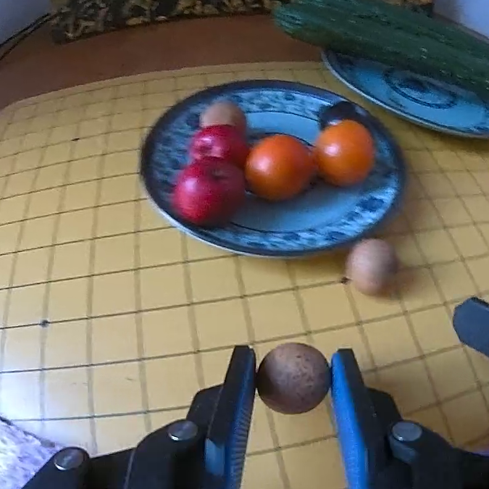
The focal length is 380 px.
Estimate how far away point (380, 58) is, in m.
0.260
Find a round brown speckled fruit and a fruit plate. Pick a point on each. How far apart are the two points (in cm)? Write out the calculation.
Round brown speckled fruit: pixel (292, 373), depth ≈ 11.1 cm
Fruit plate: pixel (323, 220), depth ≈ 18.9 cm
Offset across the image ≈ 5.7 cm
Depth offset = 18.9 − 11.1 = 7.8 cm
Straight-line distance = √(offset across the image² + depth offset²) = √(5.7² + 7.8²) = 9.7 cm
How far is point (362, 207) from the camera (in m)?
0.195
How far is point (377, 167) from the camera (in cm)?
21.3
